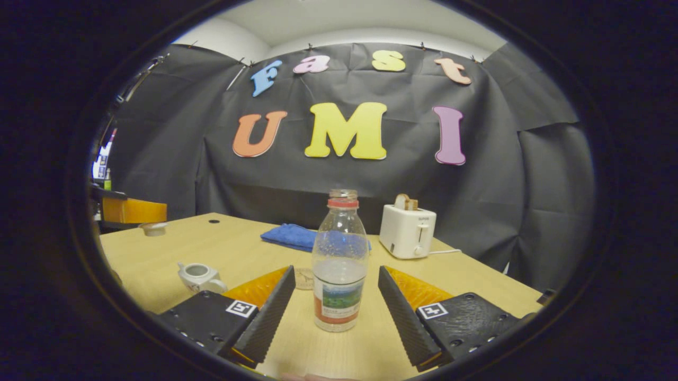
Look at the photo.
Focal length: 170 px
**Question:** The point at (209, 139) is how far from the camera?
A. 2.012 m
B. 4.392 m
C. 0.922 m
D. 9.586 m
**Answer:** C

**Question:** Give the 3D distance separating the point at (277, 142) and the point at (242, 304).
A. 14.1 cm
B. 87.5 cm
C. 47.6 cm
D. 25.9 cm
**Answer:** B

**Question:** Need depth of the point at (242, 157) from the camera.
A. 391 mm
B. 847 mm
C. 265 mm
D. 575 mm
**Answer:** B

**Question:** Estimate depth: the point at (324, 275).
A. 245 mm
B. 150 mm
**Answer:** B

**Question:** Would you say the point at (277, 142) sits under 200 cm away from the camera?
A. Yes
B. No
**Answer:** A

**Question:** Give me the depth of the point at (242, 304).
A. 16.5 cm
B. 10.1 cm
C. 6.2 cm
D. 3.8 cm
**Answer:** C

